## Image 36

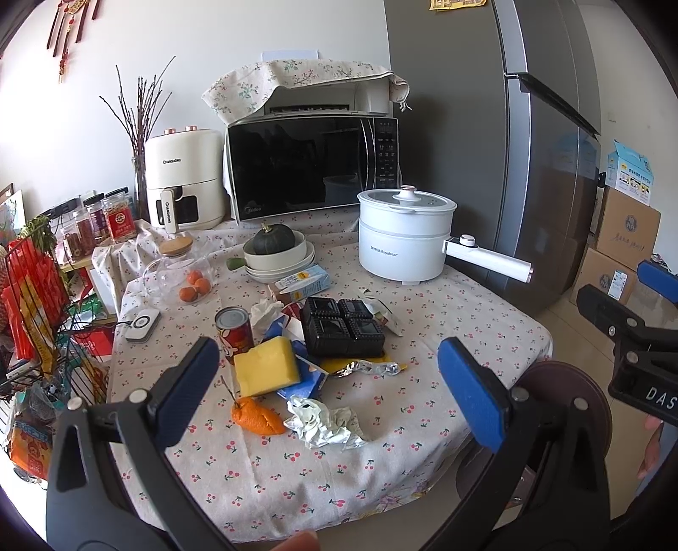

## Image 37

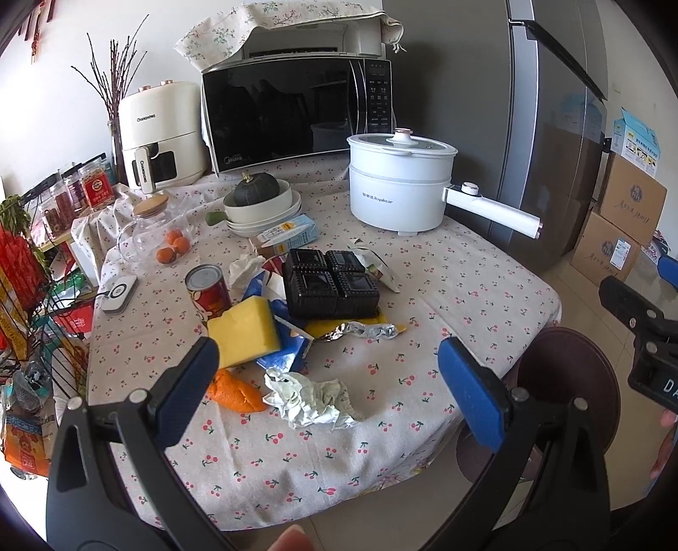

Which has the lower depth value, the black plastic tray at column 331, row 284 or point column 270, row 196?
the black plastic tray at column 331, row 284
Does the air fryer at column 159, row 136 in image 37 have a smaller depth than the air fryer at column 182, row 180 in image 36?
yep
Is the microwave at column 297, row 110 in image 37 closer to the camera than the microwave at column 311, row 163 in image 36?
yep
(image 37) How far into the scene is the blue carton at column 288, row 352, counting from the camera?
26.2 centimetres
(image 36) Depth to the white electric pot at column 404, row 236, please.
50.8 centimetres
